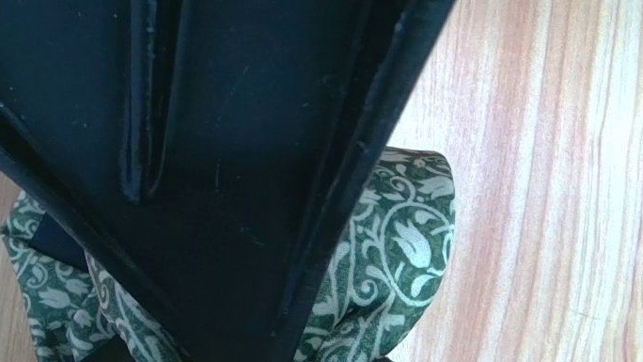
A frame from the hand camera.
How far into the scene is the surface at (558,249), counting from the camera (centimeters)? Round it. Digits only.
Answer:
17
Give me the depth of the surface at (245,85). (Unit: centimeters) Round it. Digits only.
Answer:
6
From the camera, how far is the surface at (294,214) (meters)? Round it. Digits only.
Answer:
0.07
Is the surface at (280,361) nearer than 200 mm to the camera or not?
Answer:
yes
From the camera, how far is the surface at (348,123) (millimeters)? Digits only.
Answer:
63
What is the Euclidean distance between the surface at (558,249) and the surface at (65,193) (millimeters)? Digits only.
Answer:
141
